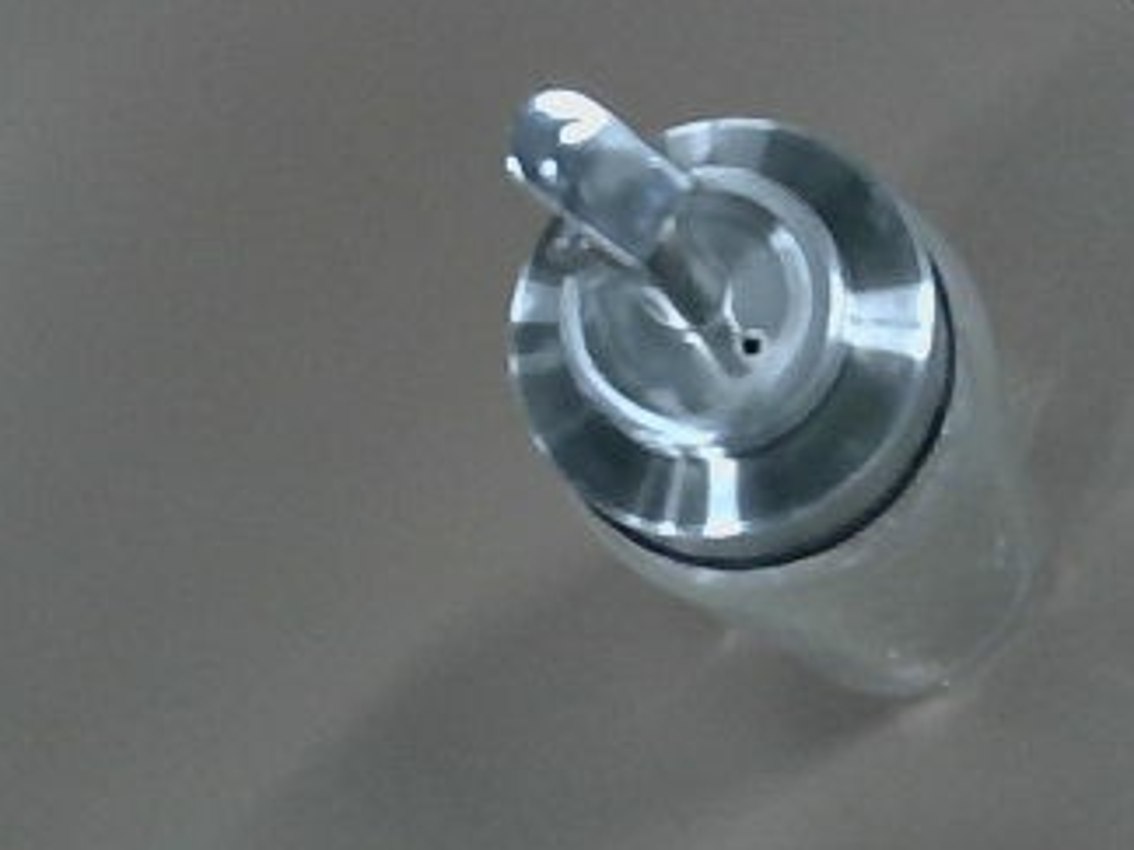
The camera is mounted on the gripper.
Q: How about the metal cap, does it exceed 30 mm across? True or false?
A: True
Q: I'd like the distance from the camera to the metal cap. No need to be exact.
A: Around 180 mm
